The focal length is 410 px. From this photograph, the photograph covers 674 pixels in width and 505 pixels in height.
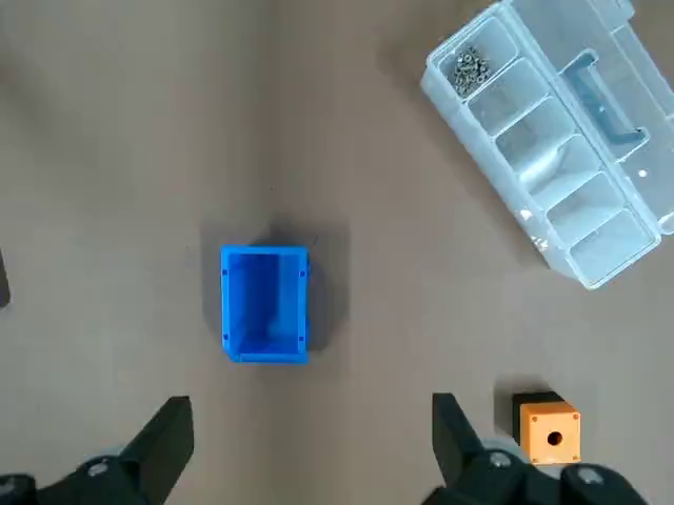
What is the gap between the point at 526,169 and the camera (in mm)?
546

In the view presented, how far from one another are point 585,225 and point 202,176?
53.1cm

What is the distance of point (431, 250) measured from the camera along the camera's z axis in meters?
0.606

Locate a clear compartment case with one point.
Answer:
(558, 138)

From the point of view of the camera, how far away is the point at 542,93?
1.612 feet

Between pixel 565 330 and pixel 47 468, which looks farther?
pixel 47 468

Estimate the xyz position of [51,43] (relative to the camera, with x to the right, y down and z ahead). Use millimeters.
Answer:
(-410, -301, 578)

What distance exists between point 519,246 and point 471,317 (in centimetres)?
12.7

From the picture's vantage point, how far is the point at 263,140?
590 millimetres

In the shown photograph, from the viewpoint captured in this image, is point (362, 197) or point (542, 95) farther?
point (362, 197)

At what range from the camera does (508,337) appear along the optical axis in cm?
62.0

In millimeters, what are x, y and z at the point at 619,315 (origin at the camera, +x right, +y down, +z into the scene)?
(426, 92, 612)

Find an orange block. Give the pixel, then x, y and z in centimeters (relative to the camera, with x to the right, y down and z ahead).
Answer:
(547, 427), at (29.5, 24.5, 57.1)

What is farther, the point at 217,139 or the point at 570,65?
the point at 217,139

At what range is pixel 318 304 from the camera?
621mm

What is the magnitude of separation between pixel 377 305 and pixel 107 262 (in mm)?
417

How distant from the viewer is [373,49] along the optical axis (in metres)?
0.569

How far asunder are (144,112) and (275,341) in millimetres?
388

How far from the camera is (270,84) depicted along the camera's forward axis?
57.9 centimetres
